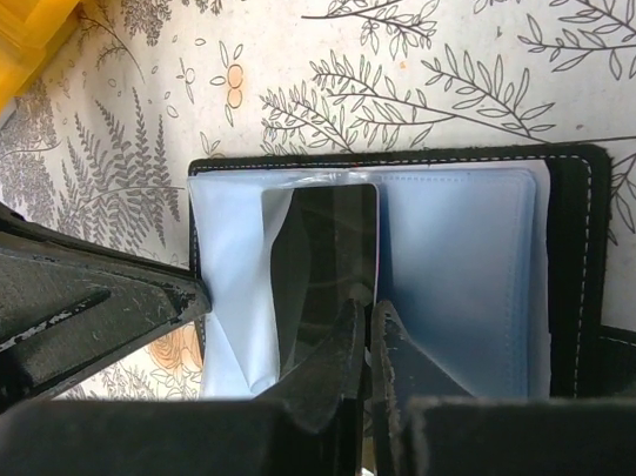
- Is 3 cm more than the distance from the fingertips to the card holder at (611, 361)? Write 1 for yes and 0 for no.
= 0
